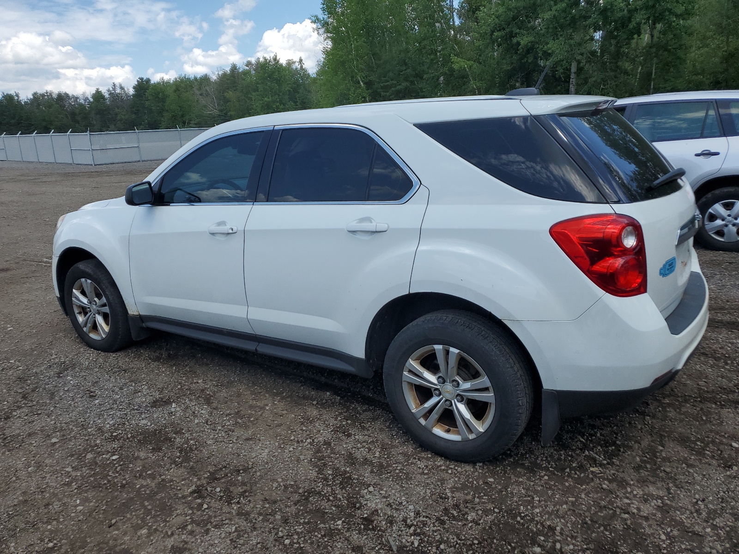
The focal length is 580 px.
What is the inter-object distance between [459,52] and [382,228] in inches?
1648

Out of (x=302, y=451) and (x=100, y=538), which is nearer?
(x=100, y=538)

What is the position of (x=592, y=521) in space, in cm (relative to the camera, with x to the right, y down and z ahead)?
(95, 105, 249)

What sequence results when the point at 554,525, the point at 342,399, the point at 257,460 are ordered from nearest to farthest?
the point at 554,525, the point at 257,460, the point at 342,399

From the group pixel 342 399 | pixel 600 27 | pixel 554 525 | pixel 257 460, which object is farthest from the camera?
pixel 600 27

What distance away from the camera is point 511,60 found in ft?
106

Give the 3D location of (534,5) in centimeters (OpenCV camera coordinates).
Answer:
(841, -1382, 2959)

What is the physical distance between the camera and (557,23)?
91.6 feet

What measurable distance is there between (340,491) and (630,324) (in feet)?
5.00

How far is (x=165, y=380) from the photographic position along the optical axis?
4.13 meters

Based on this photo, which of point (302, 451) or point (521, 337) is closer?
point (521, 337)

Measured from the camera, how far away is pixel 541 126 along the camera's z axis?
2.65 m

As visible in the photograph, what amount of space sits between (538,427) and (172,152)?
32.0 meters

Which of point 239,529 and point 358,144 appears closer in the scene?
point 239,529

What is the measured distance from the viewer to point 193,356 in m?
4.57

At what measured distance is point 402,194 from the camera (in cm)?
295

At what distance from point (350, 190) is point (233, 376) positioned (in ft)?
5.87

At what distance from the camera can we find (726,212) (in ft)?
22.0

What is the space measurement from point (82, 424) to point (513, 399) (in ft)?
8.45

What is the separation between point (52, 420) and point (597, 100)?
370 centimetres

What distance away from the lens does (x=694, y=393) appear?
3555 millimetres

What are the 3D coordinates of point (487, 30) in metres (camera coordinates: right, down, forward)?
(6.27, -13.12, 30.88)

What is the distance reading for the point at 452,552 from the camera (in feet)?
7.72
